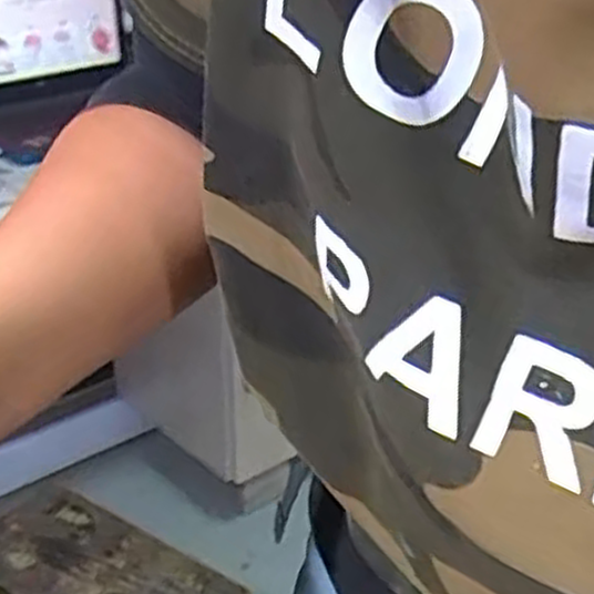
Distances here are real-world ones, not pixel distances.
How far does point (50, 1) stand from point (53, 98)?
0.149 metres

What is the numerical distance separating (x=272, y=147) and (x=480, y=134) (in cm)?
5.7

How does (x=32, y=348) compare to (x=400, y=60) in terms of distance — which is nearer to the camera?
(x=400, y=60)

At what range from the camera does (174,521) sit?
1509 mm

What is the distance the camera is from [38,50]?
1.460m

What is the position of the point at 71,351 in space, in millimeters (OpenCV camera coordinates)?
(-77, 19, 298)

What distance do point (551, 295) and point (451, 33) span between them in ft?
0.217

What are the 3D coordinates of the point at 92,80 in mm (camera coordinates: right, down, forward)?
(-353, -371, 1536)

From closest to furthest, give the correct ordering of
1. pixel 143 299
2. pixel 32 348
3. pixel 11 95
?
pixel 32 348
pixel 143 299
pixel 11 95

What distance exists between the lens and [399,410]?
23.0 cm

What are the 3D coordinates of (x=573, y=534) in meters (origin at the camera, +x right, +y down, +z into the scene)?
(0.067, 0.058, 0.214)

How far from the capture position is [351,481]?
0.284 metres

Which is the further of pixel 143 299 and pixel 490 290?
pixel 143 299

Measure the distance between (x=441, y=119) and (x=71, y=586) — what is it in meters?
0.827

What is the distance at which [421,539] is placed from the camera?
0.847ft

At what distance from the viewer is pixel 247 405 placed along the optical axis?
1644 millimetres

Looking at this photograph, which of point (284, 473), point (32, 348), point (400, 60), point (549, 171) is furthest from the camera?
point (284, 473)

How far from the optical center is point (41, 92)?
4.824 ft

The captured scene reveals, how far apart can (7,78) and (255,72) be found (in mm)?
1314

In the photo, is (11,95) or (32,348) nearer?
(32,348)

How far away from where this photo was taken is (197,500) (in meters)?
1.550

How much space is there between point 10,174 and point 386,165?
3.367ft

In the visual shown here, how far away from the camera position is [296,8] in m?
0.214
